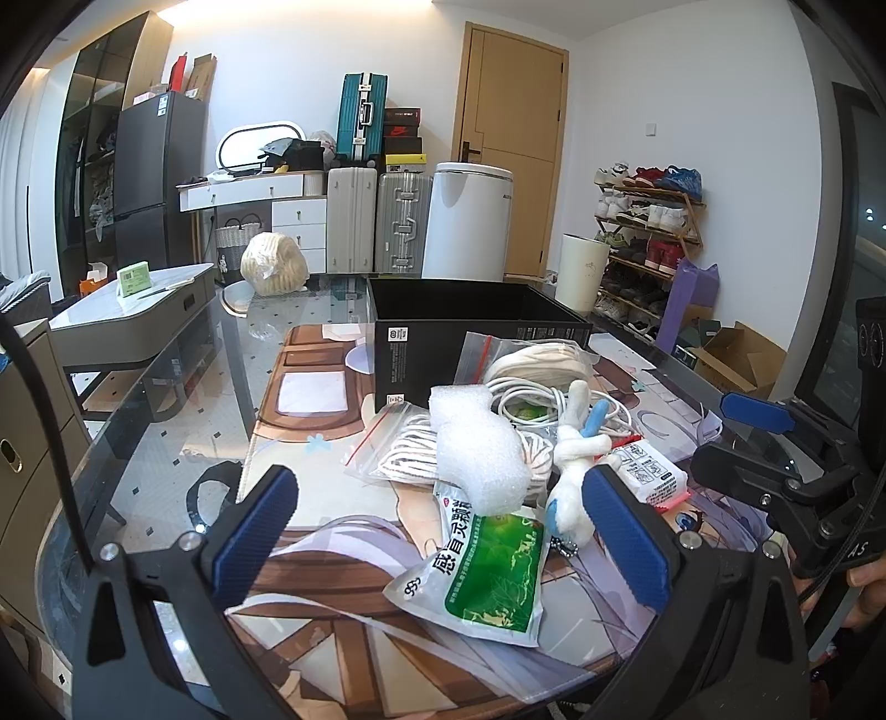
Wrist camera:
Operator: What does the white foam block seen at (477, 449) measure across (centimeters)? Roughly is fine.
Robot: Roughly 4cm
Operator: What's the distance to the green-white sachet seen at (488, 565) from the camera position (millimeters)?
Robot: Roughly 136mm
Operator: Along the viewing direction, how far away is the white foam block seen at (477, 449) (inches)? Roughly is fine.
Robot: Roughly 6in
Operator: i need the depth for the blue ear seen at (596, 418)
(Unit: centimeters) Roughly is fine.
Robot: Roughly 20cm
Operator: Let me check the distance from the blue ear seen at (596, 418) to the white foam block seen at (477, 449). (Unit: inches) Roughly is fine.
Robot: Roughly 4in
